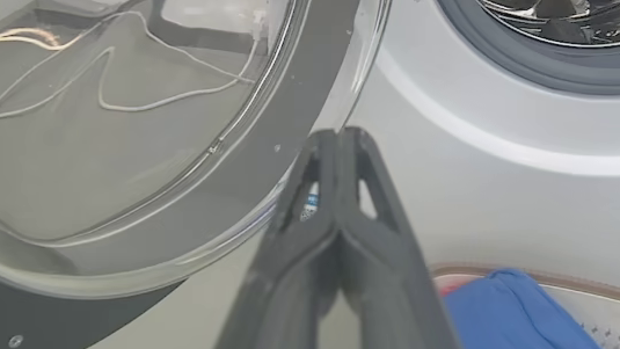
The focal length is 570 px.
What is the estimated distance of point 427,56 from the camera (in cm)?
53.4

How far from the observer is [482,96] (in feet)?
1.791

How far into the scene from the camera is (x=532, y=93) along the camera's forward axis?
531 mm

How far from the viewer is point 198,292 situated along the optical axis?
74.1 centimetres

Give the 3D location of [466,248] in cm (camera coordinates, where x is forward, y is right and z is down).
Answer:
(65.2, 17.8, 8.5)

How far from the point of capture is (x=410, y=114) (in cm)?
55.6

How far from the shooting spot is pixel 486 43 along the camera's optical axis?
0.512 meters

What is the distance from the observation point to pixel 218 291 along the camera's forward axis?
74.2 cm

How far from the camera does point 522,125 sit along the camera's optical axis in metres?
0.554

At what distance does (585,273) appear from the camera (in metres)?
0.631

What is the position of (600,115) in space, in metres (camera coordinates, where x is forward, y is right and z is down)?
(0.526, 0.279, -0.056)

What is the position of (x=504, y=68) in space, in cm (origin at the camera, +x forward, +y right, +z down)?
(52.5, 18.5, -10.0)
